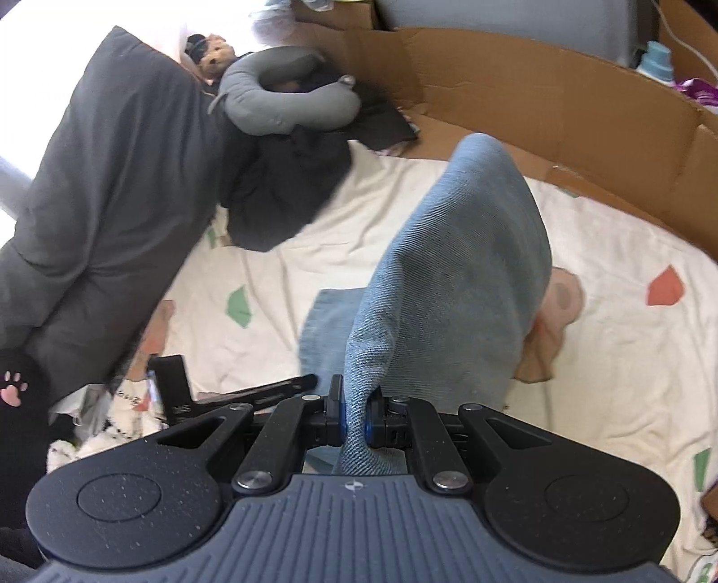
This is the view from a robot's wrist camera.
> Please determine whether the surface at 204,310 is closer to the camera than the surface at 594,149. Write 1 for yes and 0 for no.
0
> How far is the surface at 93,387 from where the picture was taken?
about 59.4 cm
> Looking at this photo, is the surface at 555,374 farther from the camera than the surface at 119,354? Write 1 for yes and 0 for no.
0
> i need the depth for the surface at 383,188
about 54.5 cm
> How far is the surface at 288,95 from me, looking through this camera?
about 51.5 cm
> Length of the straight line joining the surface at 93,387 and the surface at 594,149?
about 112.7 cm
